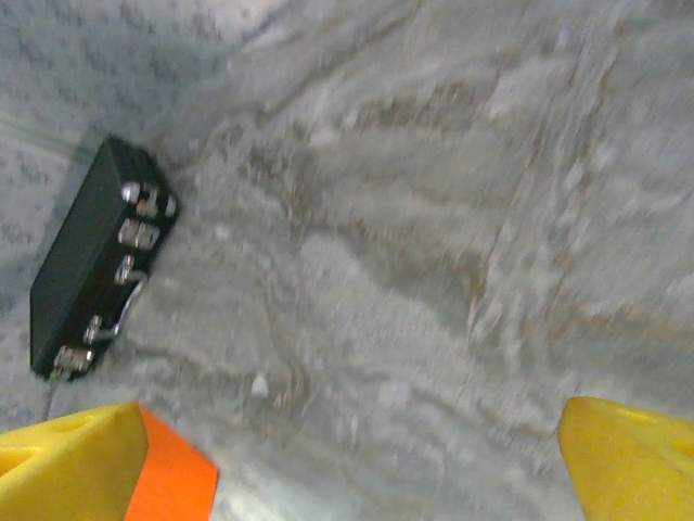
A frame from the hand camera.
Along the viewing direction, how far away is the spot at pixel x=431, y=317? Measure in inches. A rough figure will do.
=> 10 inches.
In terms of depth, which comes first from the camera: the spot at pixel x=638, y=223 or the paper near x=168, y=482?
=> The spot at pixel x=638, y=223.
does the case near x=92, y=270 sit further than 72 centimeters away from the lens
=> No.
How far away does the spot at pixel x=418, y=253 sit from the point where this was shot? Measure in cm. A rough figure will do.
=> 28 centimeters.
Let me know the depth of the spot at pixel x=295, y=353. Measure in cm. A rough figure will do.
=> 33 centimeters.
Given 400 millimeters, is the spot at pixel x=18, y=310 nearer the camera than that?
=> No.
